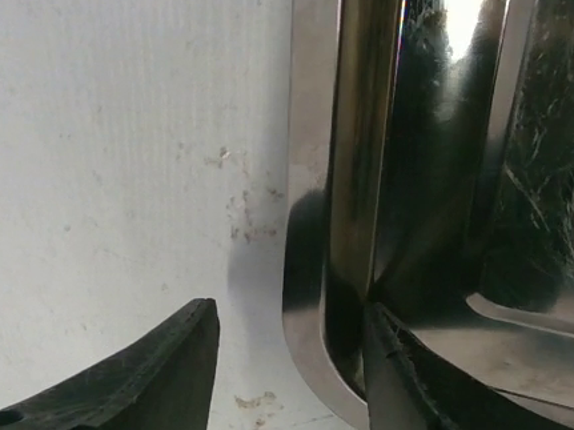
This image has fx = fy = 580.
The range from the camera to the point at [239, 33] is 13.3 cm.
From the lens, the point at [161, 92] is about 14.7 cm away.
Of the point at [20, 372] and the point at [369, 345], the more remote from the camera is the point at [20, 372].
From the viewpoint of this photo, the point at [440, 117] is 12.3 cm away.
